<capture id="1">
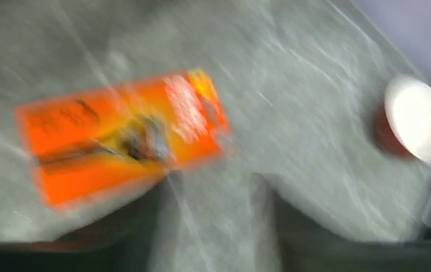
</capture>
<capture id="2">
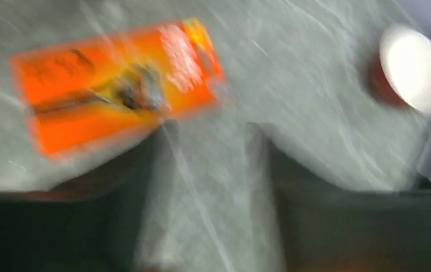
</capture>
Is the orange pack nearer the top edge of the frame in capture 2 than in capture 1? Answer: yes
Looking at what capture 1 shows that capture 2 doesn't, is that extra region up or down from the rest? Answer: up
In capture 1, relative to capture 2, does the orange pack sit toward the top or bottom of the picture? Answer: bottom
